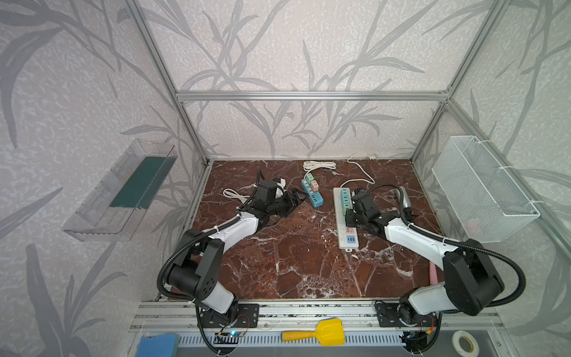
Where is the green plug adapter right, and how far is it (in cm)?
(310, 178), 106.4 cm
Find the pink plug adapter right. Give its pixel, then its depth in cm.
(314, 185), 103.6 cm
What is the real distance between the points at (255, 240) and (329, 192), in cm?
43.0
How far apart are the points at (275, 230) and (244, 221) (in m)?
0.38
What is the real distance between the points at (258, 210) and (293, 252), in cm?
30.8
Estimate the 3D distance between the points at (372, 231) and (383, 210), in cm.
42.1
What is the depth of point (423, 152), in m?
1.21
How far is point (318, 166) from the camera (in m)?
1.19
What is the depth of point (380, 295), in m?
0.80
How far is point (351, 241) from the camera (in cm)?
90.9
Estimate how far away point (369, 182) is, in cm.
110.4
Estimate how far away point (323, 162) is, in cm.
120.7
